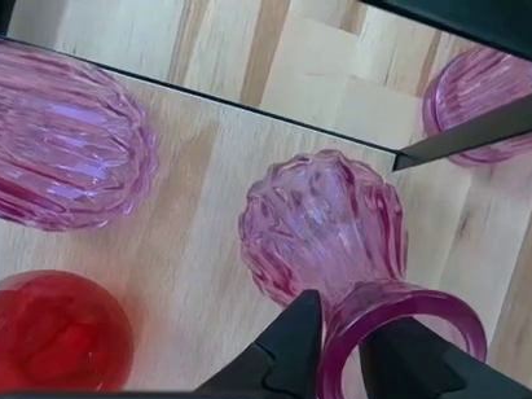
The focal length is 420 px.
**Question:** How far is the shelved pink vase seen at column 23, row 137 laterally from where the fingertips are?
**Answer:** left: 93 mm

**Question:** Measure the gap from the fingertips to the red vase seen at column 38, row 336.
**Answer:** 107 mm

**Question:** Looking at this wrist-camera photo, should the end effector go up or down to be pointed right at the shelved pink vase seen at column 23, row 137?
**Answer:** up

